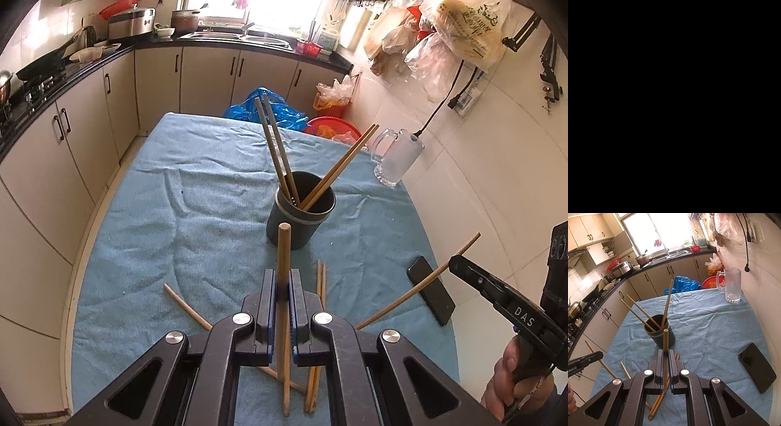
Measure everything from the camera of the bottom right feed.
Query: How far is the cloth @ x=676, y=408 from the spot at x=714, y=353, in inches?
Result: Roughly 7.9 inches
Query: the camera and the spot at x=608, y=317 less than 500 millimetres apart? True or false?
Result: False
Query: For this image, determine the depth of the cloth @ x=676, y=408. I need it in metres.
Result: Roughly 0.196 metres
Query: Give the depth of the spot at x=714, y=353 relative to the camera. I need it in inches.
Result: Roughly 11.4 inches
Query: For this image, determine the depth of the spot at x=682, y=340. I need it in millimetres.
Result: Roughly 361 millimetres
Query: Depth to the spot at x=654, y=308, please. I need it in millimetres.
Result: Roughly 559 millimetres
